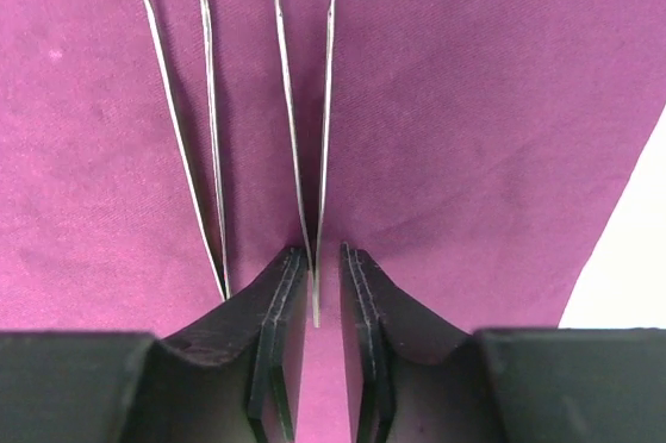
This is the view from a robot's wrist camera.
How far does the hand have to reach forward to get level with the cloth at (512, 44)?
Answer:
approx. 1.7cm
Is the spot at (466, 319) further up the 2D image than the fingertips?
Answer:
no
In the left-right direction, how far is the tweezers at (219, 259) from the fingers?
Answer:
2.9cm to the left
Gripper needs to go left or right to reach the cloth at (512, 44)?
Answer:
right
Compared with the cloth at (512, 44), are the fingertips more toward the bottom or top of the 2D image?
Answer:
bottom
